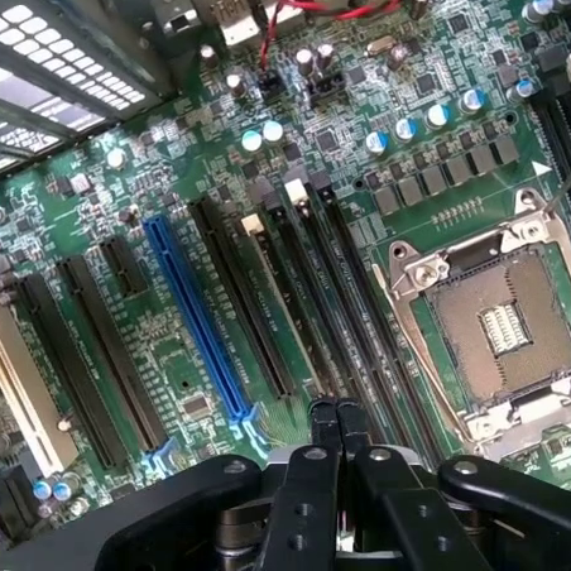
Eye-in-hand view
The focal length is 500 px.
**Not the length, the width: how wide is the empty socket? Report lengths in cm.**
4.7 centimeters

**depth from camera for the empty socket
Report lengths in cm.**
20.9 centimeters

